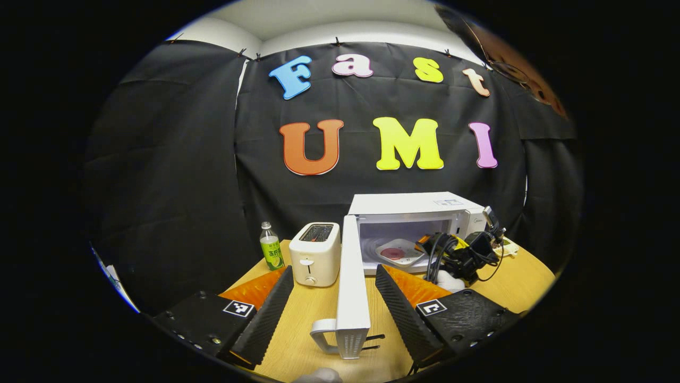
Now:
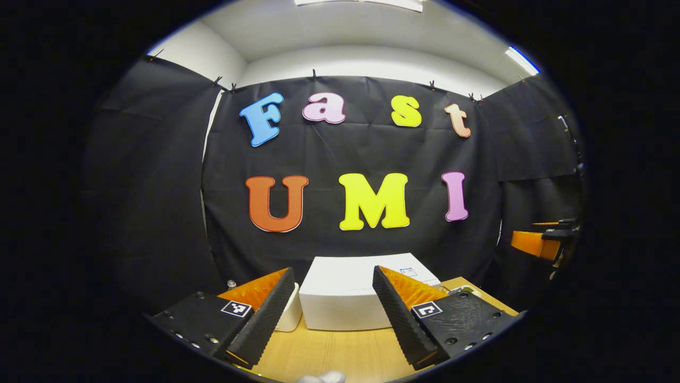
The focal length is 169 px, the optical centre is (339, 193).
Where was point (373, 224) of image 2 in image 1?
[409, 164]
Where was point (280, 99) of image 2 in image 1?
[308, 60]
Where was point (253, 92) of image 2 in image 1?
[280, 57]
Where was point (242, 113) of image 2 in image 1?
[271, 73]
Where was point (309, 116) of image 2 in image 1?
[339, 71]
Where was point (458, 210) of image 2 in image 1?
[487, 158]
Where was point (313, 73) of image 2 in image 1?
[336, 40]
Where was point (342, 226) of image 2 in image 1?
[379, 166]
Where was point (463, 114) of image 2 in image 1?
[480, 77]
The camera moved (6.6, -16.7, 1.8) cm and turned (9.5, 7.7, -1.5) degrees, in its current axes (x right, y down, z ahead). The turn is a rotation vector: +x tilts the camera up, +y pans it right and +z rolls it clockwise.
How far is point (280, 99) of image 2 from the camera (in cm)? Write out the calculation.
Match in image 1: (308, 60)
Lens distortion: too large to triangulate
Depth: about 74.3 cm
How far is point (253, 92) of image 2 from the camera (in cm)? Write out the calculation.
Match in image 1: (280, 57)
Lens distortion: too large to triangulate
Depth: about 73.2 cm
